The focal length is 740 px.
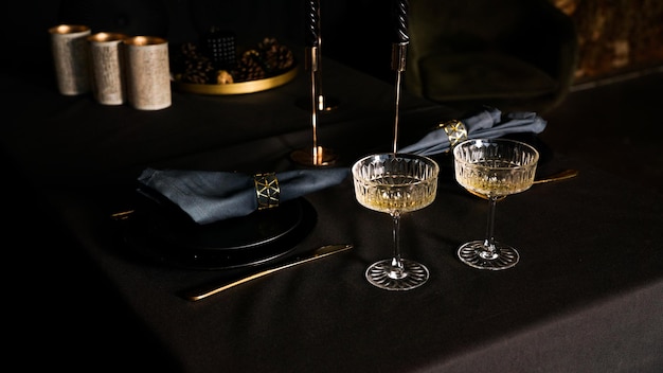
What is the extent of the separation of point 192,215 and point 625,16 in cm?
334

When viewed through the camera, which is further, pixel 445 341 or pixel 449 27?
pixel 449 27

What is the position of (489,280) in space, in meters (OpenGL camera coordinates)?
(0.18, -0.10, -0.82)

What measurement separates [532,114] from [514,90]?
1.28 meters

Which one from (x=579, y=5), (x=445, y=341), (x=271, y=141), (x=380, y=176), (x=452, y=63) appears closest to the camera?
(x=445, y=341)

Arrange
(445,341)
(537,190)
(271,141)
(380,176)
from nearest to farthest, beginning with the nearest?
1. (445,341)
2. (380,176)
3. (537,190)
4. (271,141)

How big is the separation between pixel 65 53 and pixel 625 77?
10.1 feet

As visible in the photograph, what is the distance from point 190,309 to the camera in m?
0.78

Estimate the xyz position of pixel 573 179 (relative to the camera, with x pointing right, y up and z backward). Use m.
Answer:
(0.35, 0.01, -1.08)

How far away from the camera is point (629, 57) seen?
3.80 meters

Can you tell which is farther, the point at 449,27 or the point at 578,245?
the point at 449,27

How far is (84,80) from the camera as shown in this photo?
154cm

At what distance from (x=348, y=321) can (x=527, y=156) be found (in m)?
0.33

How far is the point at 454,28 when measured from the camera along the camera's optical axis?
8.87 ft

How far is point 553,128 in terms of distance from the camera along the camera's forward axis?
9.89ft

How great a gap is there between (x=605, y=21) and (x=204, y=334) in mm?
3370

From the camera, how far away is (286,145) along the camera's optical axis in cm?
126

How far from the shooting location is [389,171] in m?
0.87

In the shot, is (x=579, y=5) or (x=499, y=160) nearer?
(x=499, y=160)

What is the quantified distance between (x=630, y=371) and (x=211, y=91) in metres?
0.98

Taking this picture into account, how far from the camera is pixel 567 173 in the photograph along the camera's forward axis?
42.8 inches

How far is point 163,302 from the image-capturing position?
0.79 metres

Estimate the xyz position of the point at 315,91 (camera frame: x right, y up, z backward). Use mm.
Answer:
(-26, 150, -1167)
